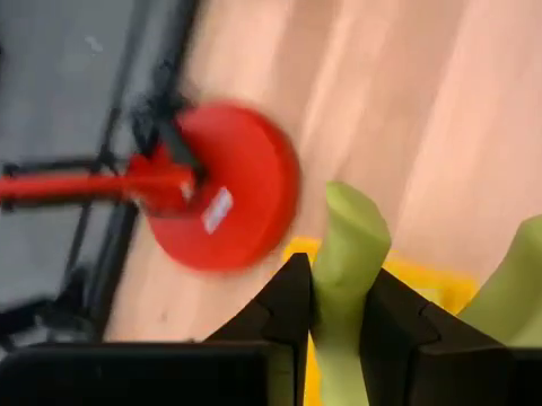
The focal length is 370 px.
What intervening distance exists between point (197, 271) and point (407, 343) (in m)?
0.26

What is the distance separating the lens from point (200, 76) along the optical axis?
1.182 feet

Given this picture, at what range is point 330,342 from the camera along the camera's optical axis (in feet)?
0.29

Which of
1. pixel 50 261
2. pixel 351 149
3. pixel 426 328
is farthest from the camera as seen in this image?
pixel 50 261

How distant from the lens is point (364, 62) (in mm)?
282

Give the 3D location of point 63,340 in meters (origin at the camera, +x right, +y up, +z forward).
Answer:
(-0.209, -0.139, 0.380)

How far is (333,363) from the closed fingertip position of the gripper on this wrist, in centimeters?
2.7

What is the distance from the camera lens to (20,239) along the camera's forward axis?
6.532 ft

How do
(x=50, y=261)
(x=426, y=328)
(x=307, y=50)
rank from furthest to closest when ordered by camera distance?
(x=50, y=261) > (x=307, y=50) > (x=426, y=328)

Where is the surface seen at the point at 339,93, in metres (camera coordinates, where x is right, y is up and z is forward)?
(0.055, 0.088, 0.289)

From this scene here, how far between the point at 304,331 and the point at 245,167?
0.23 m

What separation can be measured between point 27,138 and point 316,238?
230.9cm

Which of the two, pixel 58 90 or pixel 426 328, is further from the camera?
pixel 58 90

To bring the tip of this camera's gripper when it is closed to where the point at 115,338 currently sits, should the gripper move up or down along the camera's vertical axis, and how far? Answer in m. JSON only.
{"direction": "down", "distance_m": 0.116}

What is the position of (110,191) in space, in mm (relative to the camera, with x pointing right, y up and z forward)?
(-102, 7, 238)

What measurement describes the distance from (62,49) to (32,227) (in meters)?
0.97

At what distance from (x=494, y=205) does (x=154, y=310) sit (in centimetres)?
30.3

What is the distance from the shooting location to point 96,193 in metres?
0.24

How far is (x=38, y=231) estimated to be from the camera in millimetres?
1920

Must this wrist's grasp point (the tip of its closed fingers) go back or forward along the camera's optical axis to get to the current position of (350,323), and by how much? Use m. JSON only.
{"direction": "back", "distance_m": 0.023}

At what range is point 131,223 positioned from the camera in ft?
1.24

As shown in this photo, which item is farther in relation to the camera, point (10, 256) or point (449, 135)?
point (10, 256)

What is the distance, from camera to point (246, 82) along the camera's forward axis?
1.093 ft

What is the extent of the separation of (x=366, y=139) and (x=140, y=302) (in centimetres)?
26.3

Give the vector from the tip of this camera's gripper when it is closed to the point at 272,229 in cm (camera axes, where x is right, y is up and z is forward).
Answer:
(-1.5, 0.0, 17.2)

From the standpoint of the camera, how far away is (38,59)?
214.3 centimetres
